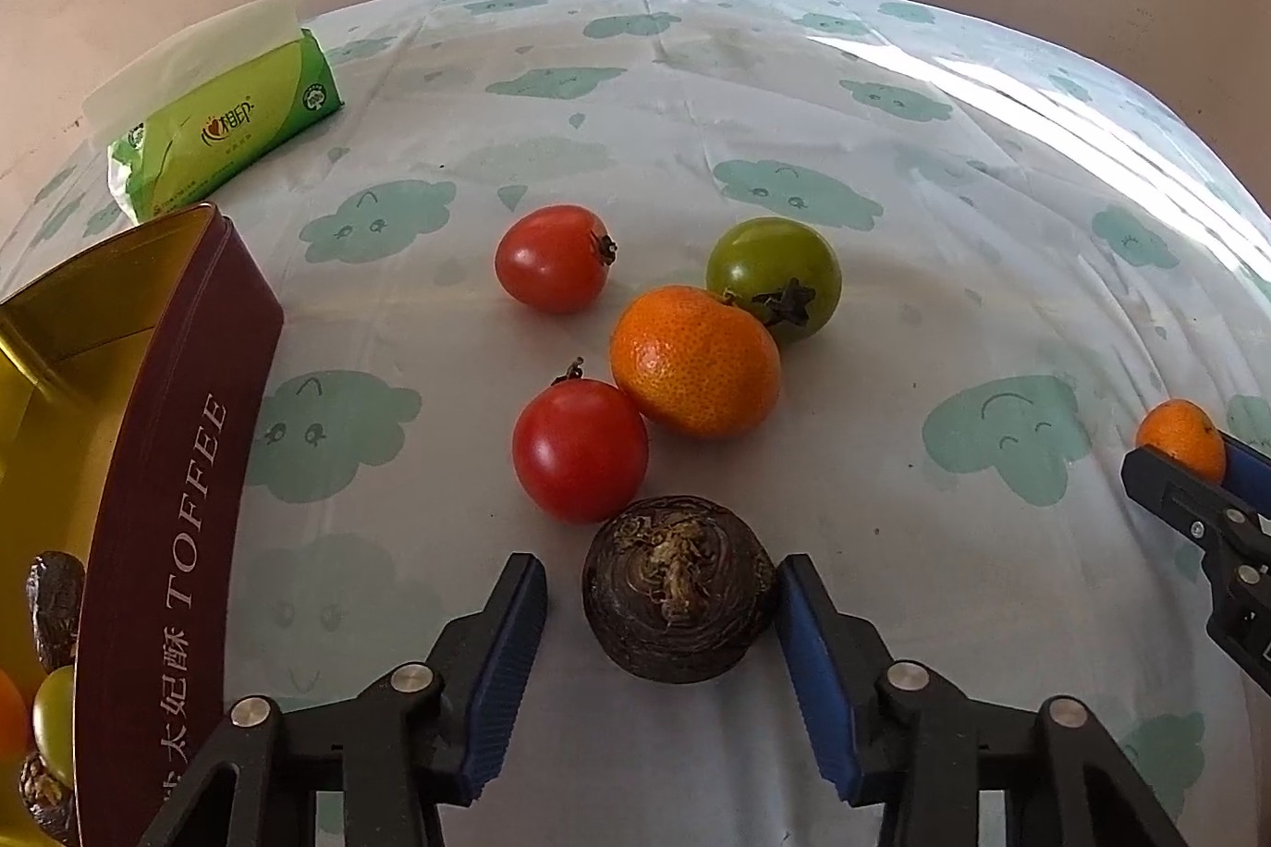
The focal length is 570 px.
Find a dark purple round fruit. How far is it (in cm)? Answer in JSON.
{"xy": [677, 576], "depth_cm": 10.0}
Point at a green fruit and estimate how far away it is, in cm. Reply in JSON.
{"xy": [775, 267], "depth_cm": 13.9}
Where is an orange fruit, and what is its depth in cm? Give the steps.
Position in the image: (692, 359)
Edges: (616, 324), (775, 402)
Size in the image = √((775 - 616)² + (402 - 324)²) = 177 px
Actual size ≈ 4.0 cm
Distance = focal length · actual size / size in the image = 570 · 4.0 / 177 = 12.9 cm
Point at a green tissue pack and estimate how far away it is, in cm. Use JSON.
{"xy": [246, 79], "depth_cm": 19.0}
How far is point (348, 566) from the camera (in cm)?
12.4
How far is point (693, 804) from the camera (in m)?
0.10
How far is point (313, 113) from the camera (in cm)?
23.5
